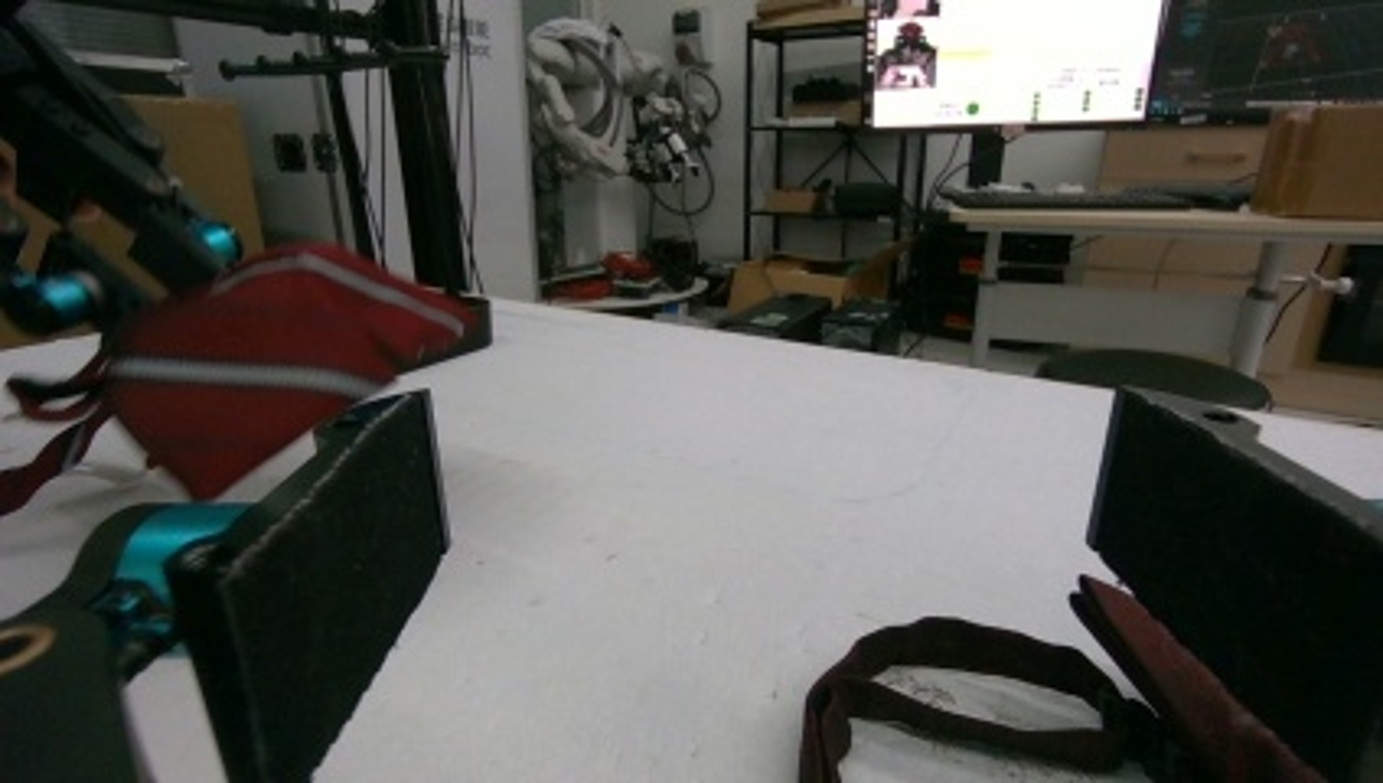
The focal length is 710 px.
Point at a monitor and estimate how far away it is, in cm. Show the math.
Position in the image: (976, 63)
Edges: (866, 65), (1153, 65)
Size in the image = 1153 − 866 = 287 px
Actual size ≈ 58.8 cm
Depth = focal length × actual size / size in the image = 710 × 58.8 / 287 = 145.5 cm
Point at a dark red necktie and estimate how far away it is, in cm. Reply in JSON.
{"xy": [272, 347], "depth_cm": 19.7}
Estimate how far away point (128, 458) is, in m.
0.323
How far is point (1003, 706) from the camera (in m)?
0.175
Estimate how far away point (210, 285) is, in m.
0.209
